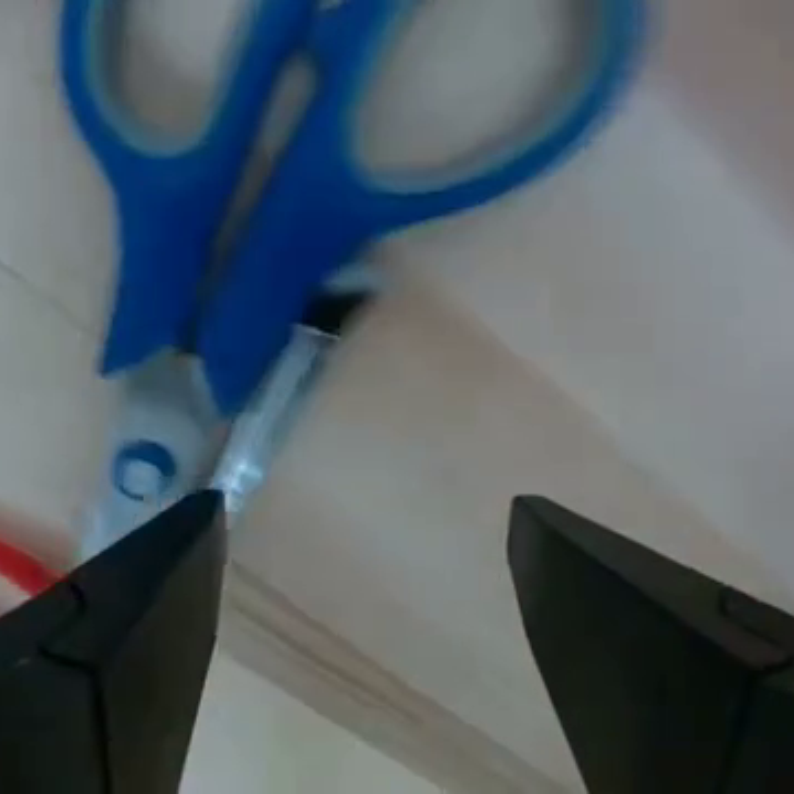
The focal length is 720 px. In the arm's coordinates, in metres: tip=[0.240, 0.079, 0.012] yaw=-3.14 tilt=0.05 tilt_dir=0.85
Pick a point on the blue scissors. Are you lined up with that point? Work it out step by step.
Blue scissors: pixel (329, 208)
Going straight down, the gripper lands at: (364, 450)
Error right in the picture: about -0.008 m
Error up in the picture: about 0.044 m
Picture right, in the arm's axes = (cos(yaw), sin(yaw)) = (cos(-3.14), sin(-3.14)) = (-1.000, -0.002)
Picture up, in the arm's axes = (-sin(yaw), cos(yaw)) = (0.002, -1.000)
Move = error right * picture right + error up * picture up = -0.008 * (-1.000, -0.002) + 0.044 * (0.002, -1.000) = (0.008, -0.044) m
New position = tip + move = (0.240, 0.079) + (0.008, -0.044) = (0.248, 0.035) m
Length of the move = sqrt(0.008^2 + (-0.044)^2) = 0.045 m
Lined up (within 0.02 m)? 0.045 >= 0.02, so no
